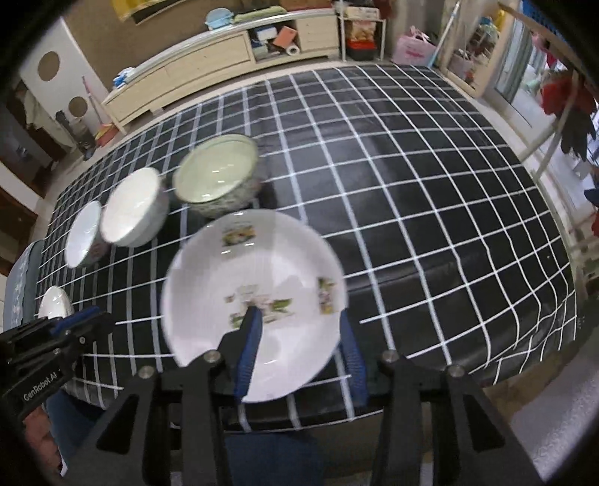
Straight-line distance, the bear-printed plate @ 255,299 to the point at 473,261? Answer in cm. 24.8 cm
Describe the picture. A gripper with blue-tipped fingers is held over a large white plate with printed pictures, beside a row of bowls on a table with a grid-patterned cloth, with a low cabinet in the background.
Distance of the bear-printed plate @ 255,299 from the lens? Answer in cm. 22.4 cm
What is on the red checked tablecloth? The checked tablecloth is black, not red.
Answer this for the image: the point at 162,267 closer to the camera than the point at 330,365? no
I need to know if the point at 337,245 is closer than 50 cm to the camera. yes
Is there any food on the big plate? No, the big plate has no food on it.
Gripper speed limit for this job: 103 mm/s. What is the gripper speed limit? The gripper speed limit is 103 mm/s.
